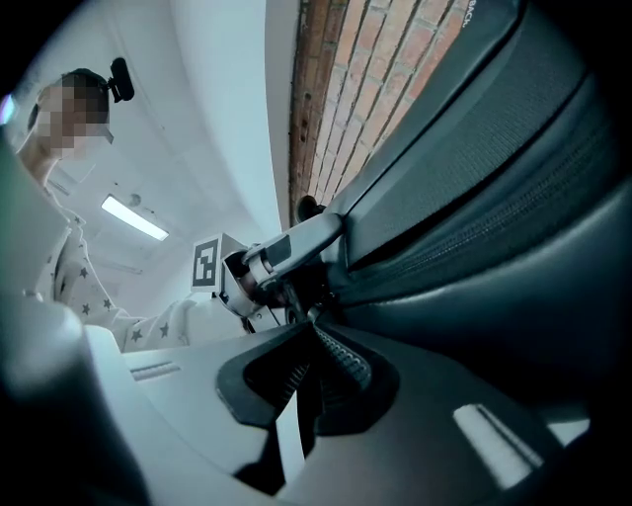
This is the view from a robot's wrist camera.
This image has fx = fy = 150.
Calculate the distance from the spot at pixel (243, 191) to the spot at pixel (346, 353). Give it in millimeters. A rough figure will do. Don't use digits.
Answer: two thousand one hundred ninety-four millimetres
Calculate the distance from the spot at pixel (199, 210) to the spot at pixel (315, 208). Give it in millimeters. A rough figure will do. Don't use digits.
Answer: two thousand seven hundred sixty-two millimetres
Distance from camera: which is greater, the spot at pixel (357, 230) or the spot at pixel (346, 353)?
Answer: the spot at pixel (357, 230)
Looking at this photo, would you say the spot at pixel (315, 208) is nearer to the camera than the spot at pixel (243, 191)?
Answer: yep
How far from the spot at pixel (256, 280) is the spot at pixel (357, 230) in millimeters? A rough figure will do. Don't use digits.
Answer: one hundred one millimetres
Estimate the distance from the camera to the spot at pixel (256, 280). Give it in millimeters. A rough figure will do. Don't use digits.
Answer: one hundred thirty-four millimetres
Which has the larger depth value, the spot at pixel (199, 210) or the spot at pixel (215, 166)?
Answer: the spot at pixel (199, 210)
